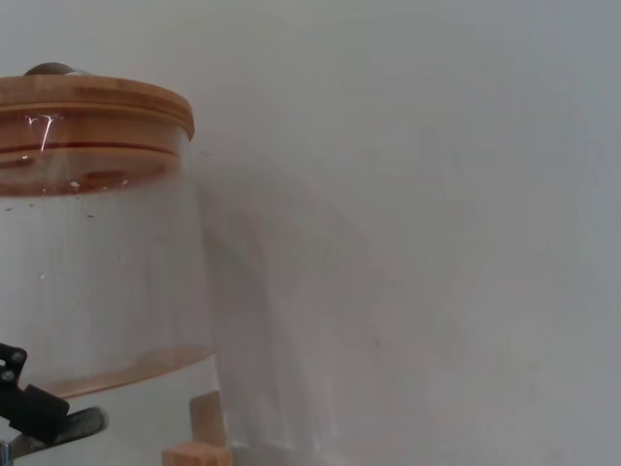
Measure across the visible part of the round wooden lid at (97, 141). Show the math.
Actual size ≈ 5.4 cm
Edges: (97, 76), (97, 191)
Apparent size = 191 - 76 = 115 px
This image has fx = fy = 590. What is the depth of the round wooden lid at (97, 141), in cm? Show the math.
Distance from the camera = focal length × actual size / apparent size = 590 × 5.4 / 115 = 27.7 cm
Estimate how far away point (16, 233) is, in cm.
27.3
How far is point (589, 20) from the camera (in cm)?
33.8
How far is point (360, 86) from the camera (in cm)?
38.2
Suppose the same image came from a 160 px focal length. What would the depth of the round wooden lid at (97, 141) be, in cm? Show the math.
Distance from the camera = focal length × actual size / apparent size = 160 × 5.4 / 115 = 7.5 cm
